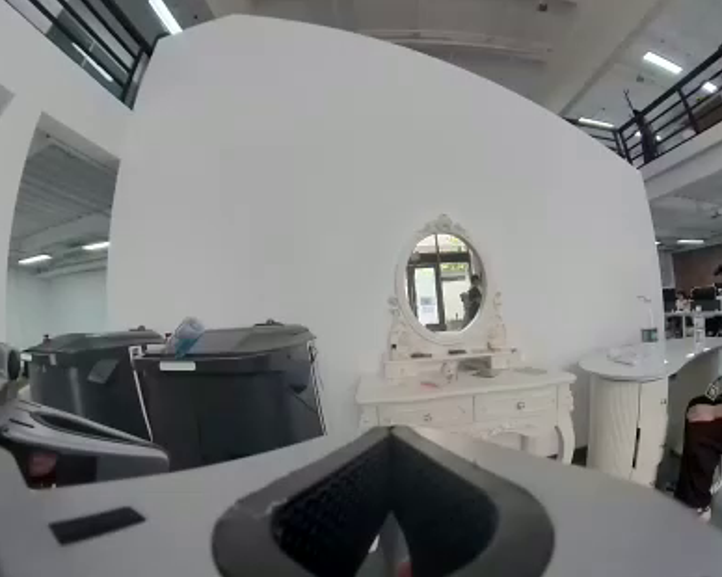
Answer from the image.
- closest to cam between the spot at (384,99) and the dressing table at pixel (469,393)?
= dressing table at pixel (469,393)
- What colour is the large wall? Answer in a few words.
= White
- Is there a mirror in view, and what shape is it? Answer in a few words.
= Yes, an oval one
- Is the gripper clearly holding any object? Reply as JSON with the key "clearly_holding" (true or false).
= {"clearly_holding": false}
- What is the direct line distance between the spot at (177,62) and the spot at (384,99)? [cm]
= 185
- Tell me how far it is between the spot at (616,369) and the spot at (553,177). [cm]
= 125
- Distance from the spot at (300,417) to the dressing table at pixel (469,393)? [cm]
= 67
